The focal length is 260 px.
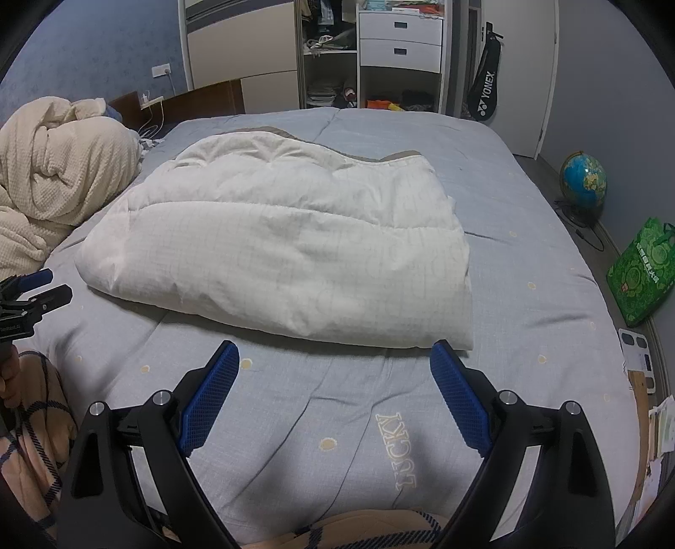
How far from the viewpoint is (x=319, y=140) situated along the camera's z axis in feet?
2.137

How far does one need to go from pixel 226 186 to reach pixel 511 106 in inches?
84.32

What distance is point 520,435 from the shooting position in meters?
0.049

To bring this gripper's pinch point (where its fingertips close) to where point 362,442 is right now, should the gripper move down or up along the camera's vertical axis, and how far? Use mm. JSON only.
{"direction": "down", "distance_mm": 92}

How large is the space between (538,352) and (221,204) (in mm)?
371

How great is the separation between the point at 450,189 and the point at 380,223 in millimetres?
291

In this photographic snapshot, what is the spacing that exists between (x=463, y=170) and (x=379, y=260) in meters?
0.454

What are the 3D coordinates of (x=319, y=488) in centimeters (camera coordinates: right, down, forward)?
(-1.3, 15.7, 14.7)

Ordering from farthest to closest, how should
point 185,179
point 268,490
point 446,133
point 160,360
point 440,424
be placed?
point 446,133 → point 185,179 → point 160,360 → point 440,424 → point 268,490

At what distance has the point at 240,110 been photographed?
1080 mm

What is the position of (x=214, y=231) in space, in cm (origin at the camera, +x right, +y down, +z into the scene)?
(-11.5, -4.3, 22.5)

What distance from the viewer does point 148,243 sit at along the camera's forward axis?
0.230 m

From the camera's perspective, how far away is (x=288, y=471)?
0.156 meters

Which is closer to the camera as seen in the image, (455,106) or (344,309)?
(344,309)

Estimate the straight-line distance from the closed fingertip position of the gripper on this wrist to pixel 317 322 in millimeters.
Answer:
88

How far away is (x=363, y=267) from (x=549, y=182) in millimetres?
2050

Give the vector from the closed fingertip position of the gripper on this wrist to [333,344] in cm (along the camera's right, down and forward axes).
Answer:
(-0.4, 2.6, 10.6)

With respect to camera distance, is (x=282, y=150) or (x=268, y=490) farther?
(x=282, y=150)

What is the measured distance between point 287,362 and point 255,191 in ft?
0.546

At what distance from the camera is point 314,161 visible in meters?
0.301

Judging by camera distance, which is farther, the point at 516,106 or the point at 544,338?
the point at 516,106

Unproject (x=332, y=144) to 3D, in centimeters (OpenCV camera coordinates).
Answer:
(-1.0, -34.7, 62.2)

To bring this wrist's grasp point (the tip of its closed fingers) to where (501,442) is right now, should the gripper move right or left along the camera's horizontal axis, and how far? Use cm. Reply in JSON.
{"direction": "right", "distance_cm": 4.3}

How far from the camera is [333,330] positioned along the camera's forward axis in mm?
215

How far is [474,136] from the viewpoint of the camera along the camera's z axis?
705mm

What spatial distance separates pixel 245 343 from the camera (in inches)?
9.20

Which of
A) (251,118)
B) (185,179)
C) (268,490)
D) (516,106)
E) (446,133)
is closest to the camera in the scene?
(268,490)
